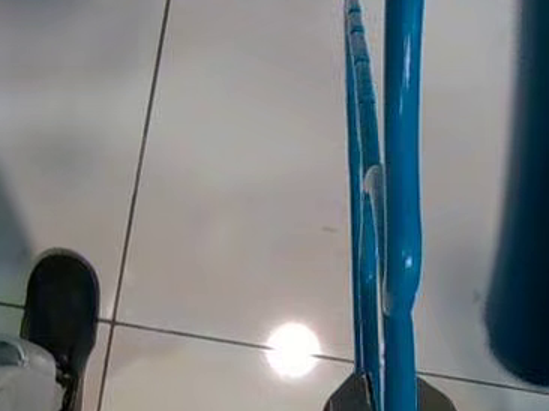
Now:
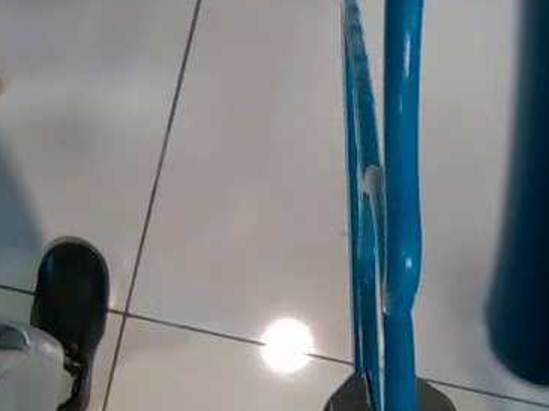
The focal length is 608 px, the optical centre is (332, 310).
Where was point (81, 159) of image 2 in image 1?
[65, 171]
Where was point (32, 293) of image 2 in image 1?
[22, 307]
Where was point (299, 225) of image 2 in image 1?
[286, 225]
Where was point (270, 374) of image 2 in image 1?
[266, 375]
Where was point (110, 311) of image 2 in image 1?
[100, 321]
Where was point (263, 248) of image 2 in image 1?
[251, 250]
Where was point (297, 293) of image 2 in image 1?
[289, 293]
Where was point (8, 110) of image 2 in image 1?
out of view
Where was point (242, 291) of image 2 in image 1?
[233, 294]
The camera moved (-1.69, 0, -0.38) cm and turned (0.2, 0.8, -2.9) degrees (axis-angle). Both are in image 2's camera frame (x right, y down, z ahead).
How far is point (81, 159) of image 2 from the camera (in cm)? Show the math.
In image 1: (65, 171)
Lens distortion: small
Without the rotation = (65, 171) rotated by (-0.2, -0.8, 2.9) degrees = (62, 159)
Parallax in x = 62 - 81 = -19 px
Pixels from centre = 62 - 332 = -270 px
Depth = (focal length × move right - pixels from centre × move ahead) / parallax = (608 × (-1.69) - (-270) × (-0.38)) / (-19) = (-1027.52 - 102.6) / (-19) = -1130.12 / (-19) = 59.5 cm
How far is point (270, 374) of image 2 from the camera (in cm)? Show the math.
In image 1: (266, 375)
Lens distortion: small
Without the rotation = (266, 375) rotated by (-0.2, -0.8, 2.9) degrees = (254, 374)
Parallax in x = 254 - 270 = -16 px
Pixels from centre = 254 - 332 = -78 px
Depth = (focal length × move right - pixels from centre × move ahead) / parallax = (608 × (-1.69) - (-78) × (-0.38)) / (-16) = (-1027.52 - 29.64) / (-16) = -1057.16 / (-16) = 66.1 cm
